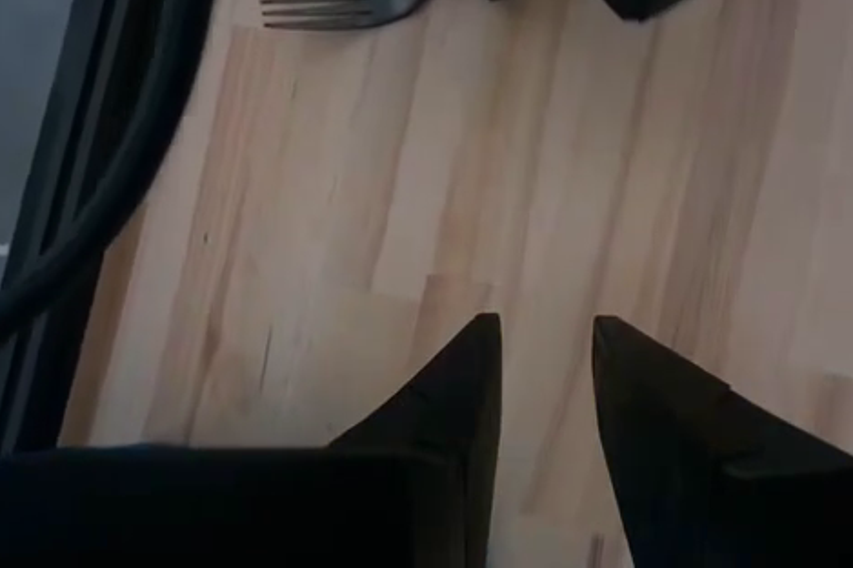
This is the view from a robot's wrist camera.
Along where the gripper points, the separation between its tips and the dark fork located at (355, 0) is 17.8 centimetres.
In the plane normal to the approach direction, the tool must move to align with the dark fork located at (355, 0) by 7.7 centimetres to the left and 6.8 centimetres up.
